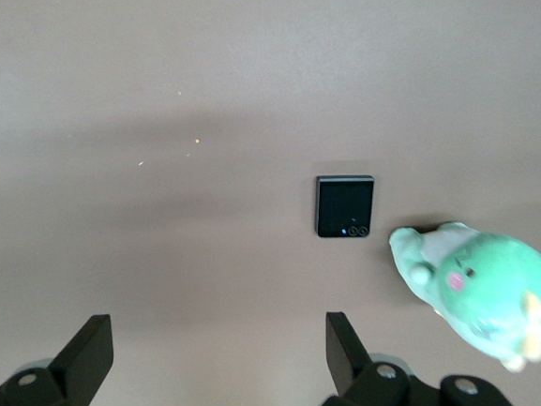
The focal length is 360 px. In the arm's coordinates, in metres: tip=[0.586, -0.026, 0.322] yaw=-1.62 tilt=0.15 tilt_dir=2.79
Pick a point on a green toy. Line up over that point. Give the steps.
Green toy: at (481, 291)
Where the gripper would land: (243, 170)
Error right in the image ≈ 0.229 m
Error up in the image ≈ -0.082 m
Image right, in the arm's axes = (cos(yaw), sin(yaw)) = (cos(-1.62), sin(-1.62)) = (-0.049, -0.999)
Image up, in the arm's axes = (-sin(yaw), cos(yaw)) = (0.999, -0.049)
Move = error right · image right + error up · image up = 0.229 · (-0.049, -0.999) + (-0.082) · (0.999, -0.049) = (-0.093, -0.225) m
Goal = tip + move = (0.586, -0.026) + (-0.093, -0.225) = (0.493, -0.251) m
Length of the move = √((-0.093)² + (-0.225)²) = 0.243 m
Lined up before moving (within 0.02 m)? 0.243 ≥ 0.02, so no
